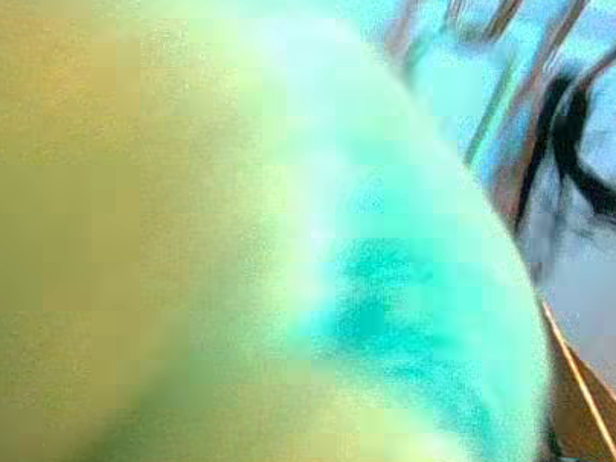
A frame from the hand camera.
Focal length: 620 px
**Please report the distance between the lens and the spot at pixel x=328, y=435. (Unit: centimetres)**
Estimated at 7.7 cm.

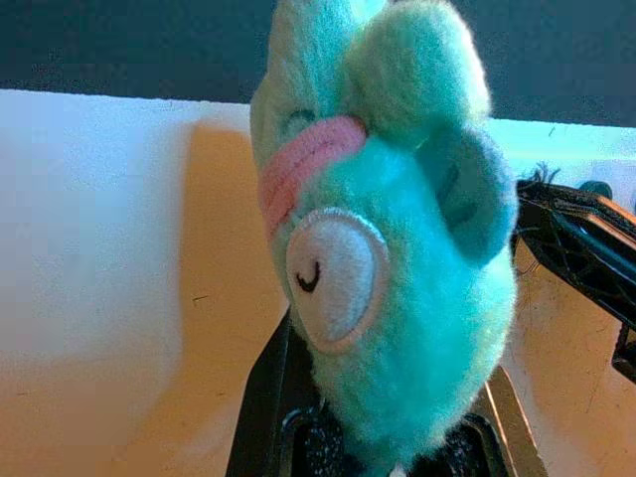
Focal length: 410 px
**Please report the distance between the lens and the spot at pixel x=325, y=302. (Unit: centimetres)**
Estimated at 6.1 cm.

